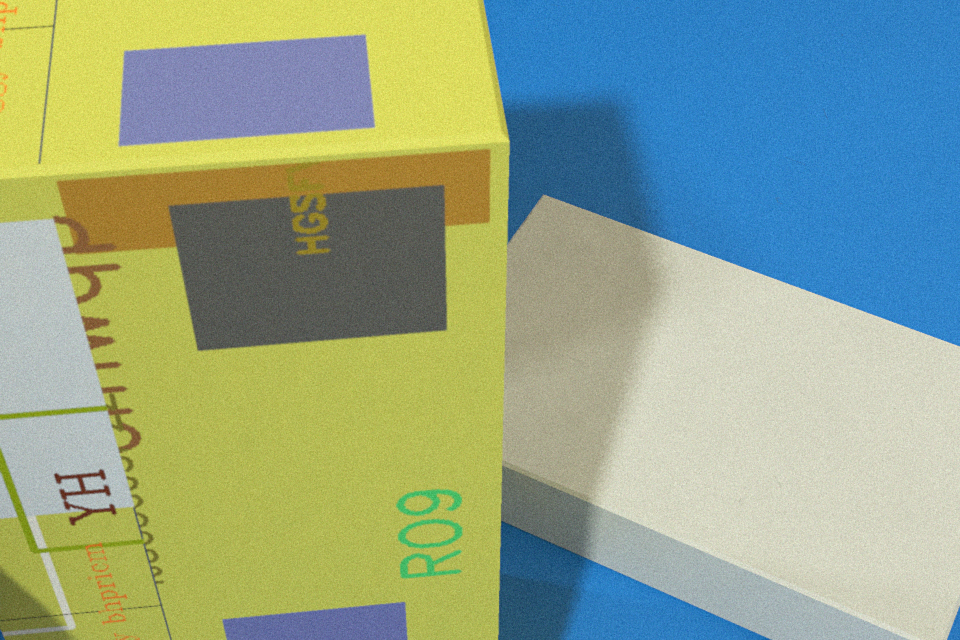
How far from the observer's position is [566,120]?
463 mm

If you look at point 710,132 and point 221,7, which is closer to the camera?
point 221,7

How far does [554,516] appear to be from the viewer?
1.168 feet

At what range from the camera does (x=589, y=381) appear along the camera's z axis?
36.7cm

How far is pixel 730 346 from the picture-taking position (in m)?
0.374

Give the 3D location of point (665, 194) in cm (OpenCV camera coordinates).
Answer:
(5.2, -3.5, 44.2)

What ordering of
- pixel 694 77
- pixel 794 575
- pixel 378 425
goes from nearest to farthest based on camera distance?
pixel 378 425 < pixel 794 575 < pixel 694 77

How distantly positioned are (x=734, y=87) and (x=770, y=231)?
61 mm

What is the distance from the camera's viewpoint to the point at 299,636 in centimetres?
24.1

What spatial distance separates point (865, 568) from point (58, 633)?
0.577 feet

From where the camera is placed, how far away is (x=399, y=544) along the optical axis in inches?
8.88

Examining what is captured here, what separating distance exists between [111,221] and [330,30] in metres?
0.034

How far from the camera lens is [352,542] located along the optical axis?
0.224 meters

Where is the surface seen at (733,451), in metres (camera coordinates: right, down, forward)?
(0.057, 0.030, 0.354)

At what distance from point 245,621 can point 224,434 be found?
46mm

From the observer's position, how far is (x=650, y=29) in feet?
1.612

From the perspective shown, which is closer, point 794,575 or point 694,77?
point 794,575

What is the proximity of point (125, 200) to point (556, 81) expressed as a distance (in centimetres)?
31.6

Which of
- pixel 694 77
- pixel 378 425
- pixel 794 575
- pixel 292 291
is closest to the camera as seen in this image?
pixel 292 291

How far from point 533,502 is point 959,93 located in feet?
0.677

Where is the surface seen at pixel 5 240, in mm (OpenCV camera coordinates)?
(-52, -9, 172)

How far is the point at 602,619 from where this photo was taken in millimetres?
352
